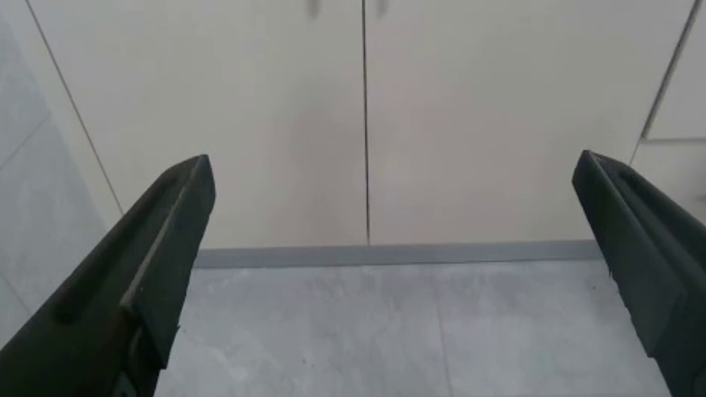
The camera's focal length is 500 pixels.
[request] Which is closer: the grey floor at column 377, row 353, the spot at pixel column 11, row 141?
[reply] The spot at pixel column 11, row 141
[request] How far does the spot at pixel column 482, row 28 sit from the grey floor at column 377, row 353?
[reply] 567 mm
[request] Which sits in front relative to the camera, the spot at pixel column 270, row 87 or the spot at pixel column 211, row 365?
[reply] The spot at pixel column 270, row 87
